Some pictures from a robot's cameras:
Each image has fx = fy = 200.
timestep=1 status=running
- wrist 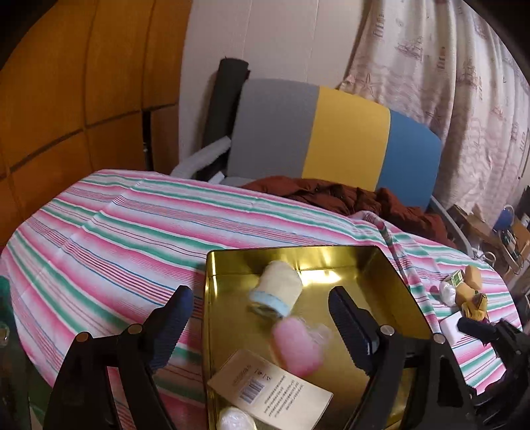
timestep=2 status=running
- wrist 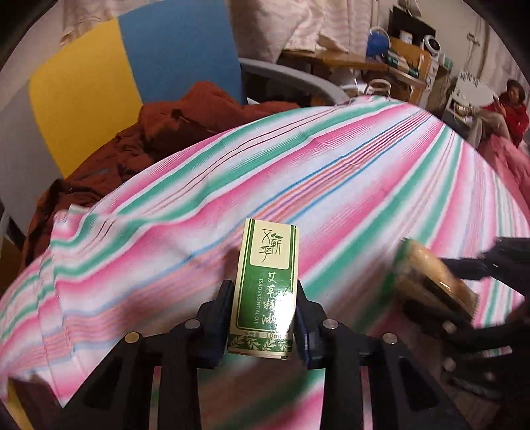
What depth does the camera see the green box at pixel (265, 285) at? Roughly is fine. Roughly 91 mm from the viewpoint.
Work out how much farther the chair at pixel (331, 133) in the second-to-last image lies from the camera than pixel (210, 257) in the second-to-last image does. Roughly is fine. The chair at pixel (331, 133) in the second-to-last image is 571 mm farther back.
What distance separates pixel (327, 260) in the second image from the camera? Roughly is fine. 148 mm, roughly.
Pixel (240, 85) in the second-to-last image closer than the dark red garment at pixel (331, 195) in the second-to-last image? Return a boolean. false
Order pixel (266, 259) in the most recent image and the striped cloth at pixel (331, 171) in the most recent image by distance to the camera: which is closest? Pixel (266, 259) in the most recent image, I think.
